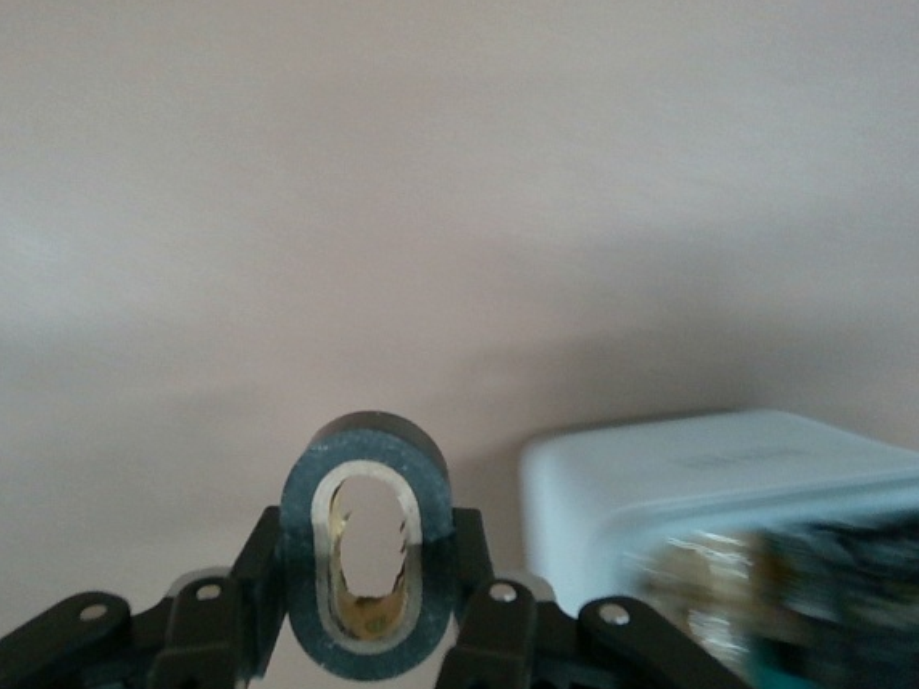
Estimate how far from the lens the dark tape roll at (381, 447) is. Roughly 0.141 m.
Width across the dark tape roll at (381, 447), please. roughly 0.039 m
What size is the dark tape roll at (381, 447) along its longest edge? Approximately 0.059 m.
